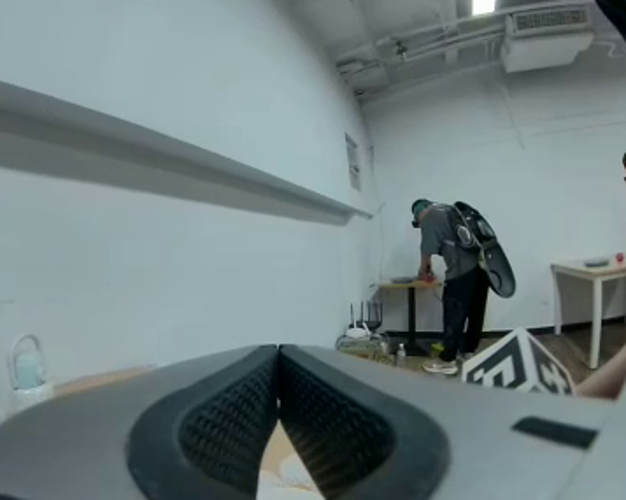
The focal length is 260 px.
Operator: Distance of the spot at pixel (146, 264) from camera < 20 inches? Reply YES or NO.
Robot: NO
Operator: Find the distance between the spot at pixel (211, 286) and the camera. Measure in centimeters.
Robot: Approximately 99.4 centimeters
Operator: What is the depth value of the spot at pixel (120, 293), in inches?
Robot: Approximately 26.6 inches
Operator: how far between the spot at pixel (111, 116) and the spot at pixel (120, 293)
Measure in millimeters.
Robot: Approximately 519 millimeters
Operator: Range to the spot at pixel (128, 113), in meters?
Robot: Approximately 0.560 meters
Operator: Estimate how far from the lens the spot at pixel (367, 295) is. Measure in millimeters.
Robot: Approximately 2553 millimeters
